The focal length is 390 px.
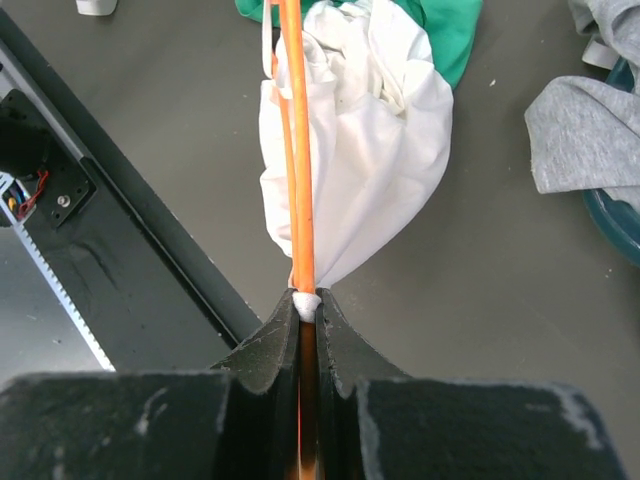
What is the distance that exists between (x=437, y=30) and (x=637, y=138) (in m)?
0.18

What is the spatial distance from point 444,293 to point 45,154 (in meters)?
0.47

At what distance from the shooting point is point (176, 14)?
0.45 m

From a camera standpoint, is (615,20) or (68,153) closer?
(615,20)

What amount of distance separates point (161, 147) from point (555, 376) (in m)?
0.43

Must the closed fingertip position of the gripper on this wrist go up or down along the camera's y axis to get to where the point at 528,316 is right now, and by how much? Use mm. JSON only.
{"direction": "down", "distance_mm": 38}

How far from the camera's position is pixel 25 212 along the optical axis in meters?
0.47

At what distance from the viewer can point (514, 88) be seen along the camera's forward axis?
0.33 meters

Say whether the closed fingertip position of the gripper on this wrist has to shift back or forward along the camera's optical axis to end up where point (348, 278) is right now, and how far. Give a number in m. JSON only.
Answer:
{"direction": "forward", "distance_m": 0.206}

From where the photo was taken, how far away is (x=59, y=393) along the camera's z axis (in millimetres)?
33

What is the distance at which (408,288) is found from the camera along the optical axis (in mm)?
339

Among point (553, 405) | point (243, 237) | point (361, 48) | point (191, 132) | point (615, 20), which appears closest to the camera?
point (553, 405)

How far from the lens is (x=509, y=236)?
1.054 feet

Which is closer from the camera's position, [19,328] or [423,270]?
[423,270]

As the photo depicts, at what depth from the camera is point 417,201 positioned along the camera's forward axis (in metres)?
0.27

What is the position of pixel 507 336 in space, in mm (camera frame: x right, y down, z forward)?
(150, 75, 312)

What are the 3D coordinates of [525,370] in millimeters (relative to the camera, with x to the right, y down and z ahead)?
(162, 100, 305)

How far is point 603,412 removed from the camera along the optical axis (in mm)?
287

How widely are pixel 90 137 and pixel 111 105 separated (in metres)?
0.05

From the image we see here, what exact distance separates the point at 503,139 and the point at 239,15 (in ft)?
1.00

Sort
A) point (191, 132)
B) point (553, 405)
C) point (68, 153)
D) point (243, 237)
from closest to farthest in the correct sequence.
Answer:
1. point (553, 405)
2. point (243, 237)
3. point (191, 132)
4. point (68, 153)

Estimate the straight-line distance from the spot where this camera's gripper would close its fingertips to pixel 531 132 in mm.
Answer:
214

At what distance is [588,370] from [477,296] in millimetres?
95

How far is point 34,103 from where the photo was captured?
0.49 metres

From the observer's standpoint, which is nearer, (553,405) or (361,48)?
(553,405)

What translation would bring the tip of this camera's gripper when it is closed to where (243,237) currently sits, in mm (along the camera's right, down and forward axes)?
(-72, -26, 242)

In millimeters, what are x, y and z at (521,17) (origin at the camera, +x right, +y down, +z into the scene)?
(176, -198, 339)
